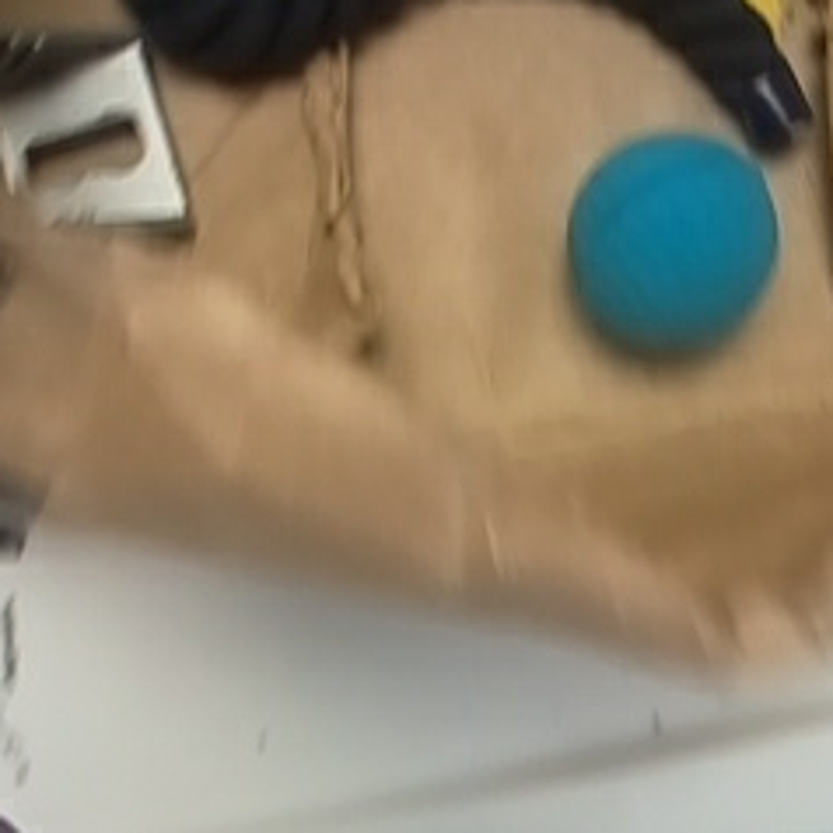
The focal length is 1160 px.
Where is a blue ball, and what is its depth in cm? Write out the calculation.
Position in the image: (670, 236)
Edges: (656, 139), (692, 353)
Apparent size = √((692 - 656)² + (353 - 139)²) = 217 px
Actual size ≈ 4.4 cm
Distance = focal length × actual size / apparent size = 1160 × 4.4 / 217 = 23.5 cm
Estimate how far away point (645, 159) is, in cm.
23.3
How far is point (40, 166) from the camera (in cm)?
24.2
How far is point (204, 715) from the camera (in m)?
0.229
